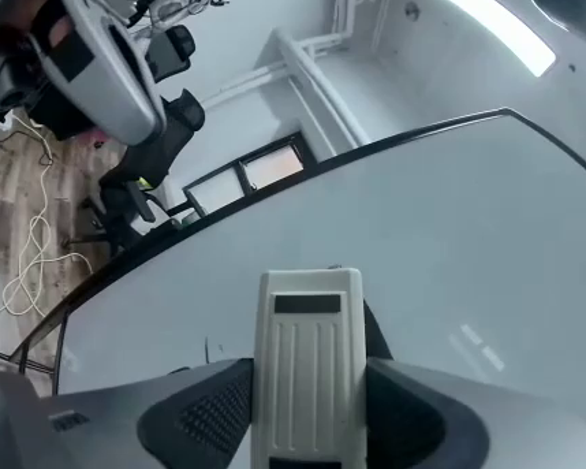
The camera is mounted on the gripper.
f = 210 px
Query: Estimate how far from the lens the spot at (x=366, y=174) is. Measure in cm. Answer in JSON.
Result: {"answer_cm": 21}
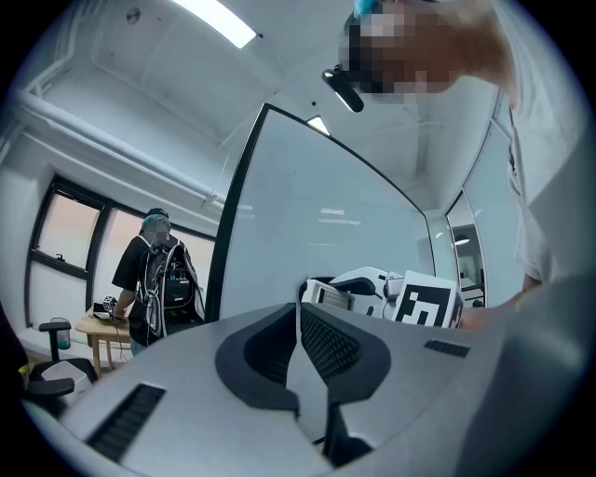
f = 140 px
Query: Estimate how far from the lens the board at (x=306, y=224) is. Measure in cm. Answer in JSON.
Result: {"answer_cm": 27}
